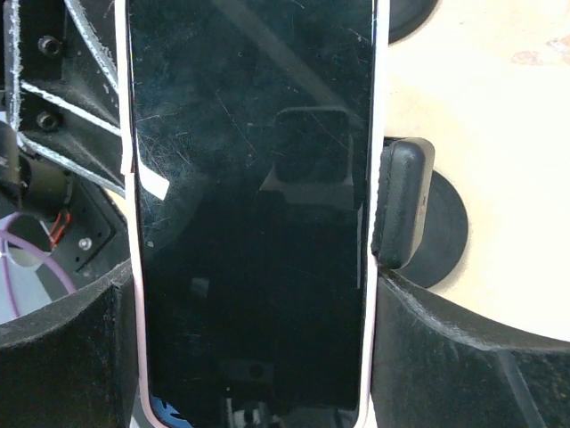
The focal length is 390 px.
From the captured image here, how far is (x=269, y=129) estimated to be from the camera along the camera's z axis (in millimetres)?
103

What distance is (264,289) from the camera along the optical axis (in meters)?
0.11

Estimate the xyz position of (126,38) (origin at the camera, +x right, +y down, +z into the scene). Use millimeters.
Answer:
(-42, -47, 100)

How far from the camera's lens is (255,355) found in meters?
0.11

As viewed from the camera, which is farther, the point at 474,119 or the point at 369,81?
the point at 474,119

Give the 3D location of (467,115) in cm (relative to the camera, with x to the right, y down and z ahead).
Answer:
(15.4, -8.4, 34.0)

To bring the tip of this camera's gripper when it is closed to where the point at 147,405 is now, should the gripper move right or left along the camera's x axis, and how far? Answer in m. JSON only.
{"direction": "left", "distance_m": 0.030}

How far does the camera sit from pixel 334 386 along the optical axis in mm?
114

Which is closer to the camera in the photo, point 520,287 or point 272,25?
point 272,25

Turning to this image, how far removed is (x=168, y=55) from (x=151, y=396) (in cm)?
9.9

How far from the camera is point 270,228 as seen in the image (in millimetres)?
107

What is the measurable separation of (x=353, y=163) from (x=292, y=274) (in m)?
0.04

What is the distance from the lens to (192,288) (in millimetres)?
110

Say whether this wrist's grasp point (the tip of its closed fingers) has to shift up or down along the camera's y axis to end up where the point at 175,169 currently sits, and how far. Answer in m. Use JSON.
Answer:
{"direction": "up", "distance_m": 0.030}

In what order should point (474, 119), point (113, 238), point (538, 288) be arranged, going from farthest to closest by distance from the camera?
point (113, 238) > point (474, 119) > point (538, 288)

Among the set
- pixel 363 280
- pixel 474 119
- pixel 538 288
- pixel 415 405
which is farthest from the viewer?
pixel 474 119

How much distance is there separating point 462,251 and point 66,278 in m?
0.36

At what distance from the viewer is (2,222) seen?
420 mm

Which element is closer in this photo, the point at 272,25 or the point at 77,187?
the point at 272,25

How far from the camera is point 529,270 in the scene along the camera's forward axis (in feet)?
1.00

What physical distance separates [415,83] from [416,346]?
32.0 centimetres

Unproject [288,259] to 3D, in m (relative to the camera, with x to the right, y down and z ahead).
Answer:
(0.001, 0.013, 0.109)

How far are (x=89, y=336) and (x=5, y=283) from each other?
48.5 centimetres

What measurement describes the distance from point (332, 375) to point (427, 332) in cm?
4.0

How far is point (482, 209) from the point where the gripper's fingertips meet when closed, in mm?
245

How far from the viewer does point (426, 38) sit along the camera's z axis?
0.36m

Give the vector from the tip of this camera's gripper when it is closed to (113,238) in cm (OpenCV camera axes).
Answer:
(-18.0, 1.0, 27.1)
